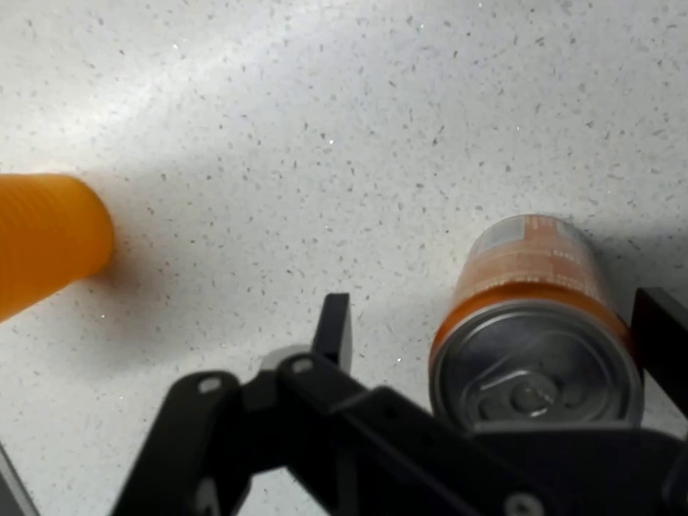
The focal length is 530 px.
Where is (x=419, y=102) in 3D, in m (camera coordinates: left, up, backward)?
(-0.032, 0.065, -0.220)

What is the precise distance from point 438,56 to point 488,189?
58 millimetres

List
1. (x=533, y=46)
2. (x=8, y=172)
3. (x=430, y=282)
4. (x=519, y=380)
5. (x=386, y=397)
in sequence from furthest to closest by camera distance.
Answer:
(x=8, y=172) → (x=430, y=282) → (x=533, y=46) → (x=519, y=380) → (x=386, y=397)

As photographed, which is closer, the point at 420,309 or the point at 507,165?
the point at 507,165

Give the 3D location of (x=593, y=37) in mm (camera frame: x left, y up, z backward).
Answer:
(-95, 84, -193)

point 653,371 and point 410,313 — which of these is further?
point 410,313

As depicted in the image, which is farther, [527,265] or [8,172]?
[8,172]

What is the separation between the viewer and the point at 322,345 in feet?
0.42

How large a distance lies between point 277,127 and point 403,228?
0.239 feet

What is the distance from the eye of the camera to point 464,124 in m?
0.22

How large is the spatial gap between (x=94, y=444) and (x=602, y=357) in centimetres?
29.5

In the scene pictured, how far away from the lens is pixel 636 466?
8.2 centimetres

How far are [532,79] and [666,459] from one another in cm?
16.1

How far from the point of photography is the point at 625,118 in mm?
196

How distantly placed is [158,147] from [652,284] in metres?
0.23

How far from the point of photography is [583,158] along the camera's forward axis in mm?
204

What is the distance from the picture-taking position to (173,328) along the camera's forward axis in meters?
0.28

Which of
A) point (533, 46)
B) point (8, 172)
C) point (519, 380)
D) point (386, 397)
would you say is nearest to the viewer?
point (386, 397)

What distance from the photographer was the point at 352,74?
8.90 inches

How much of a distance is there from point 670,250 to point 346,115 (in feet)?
0.48

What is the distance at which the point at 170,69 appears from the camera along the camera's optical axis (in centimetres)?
25.4

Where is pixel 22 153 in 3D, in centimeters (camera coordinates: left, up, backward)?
(16.8, 5.5, -29.4)

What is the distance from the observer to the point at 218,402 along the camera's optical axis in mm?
105
